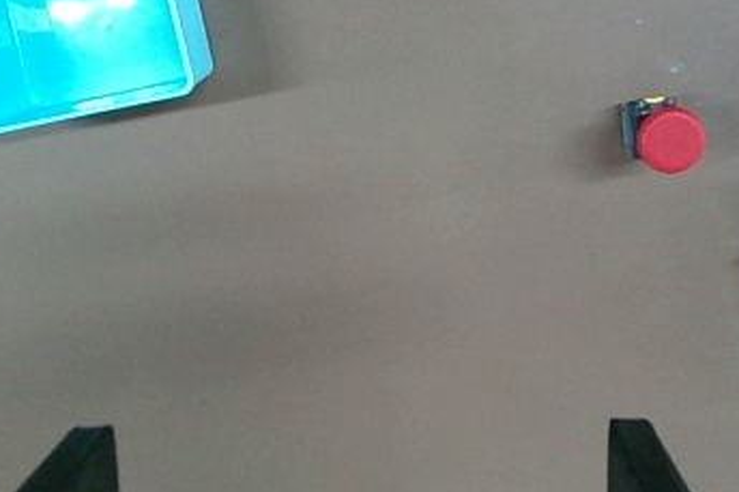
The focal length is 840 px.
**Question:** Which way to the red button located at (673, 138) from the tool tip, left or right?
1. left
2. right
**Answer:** 2

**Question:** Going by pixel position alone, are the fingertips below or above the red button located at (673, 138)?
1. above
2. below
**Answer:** 2

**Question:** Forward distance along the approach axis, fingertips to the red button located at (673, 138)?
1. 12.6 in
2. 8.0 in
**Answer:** 1

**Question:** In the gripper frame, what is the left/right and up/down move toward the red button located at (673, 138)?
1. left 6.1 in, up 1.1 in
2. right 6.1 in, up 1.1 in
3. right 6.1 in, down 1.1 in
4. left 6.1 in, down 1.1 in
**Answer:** 2

